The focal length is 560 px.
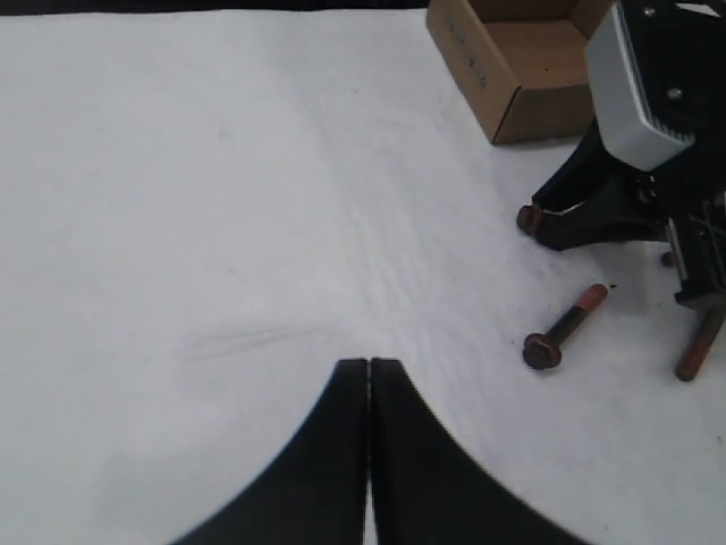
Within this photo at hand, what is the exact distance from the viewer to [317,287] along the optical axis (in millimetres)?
307

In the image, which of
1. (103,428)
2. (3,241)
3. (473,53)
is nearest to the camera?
(103,428)

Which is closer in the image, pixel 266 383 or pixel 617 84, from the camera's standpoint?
pixel 617 84

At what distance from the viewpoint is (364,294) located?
309mm

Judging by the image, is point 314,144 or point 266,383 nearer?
point 266,383

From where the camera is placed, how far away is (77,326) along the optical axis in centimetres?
27.4

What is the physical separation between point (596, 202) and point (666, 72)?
0.088m

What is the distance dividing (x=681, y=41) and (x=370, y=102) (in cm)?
22.0

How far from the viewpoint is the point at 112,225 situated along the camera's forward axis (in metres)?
0.312

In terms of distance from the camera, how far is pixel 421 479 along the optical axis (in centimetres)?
7.3

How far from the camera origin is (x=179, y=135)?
1.185 feet

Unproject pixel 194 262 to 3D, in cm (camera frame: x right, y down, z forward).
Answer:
(-9.2, 0.8, 30.6)

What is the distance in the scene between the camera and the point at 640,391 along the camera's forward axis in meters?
0.298

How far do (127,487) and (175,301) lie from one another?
90 mm

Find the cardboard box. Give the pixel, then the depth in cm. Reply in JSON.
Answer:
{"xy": [471, 68], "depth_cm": 41.3}

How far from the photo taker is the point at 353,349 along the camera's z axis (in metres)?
0.288

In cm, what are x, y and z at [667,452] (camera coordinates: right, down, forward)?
(15.0, 10.1, 27.9)

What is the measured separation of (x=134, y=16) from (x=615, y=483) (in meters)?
0.439
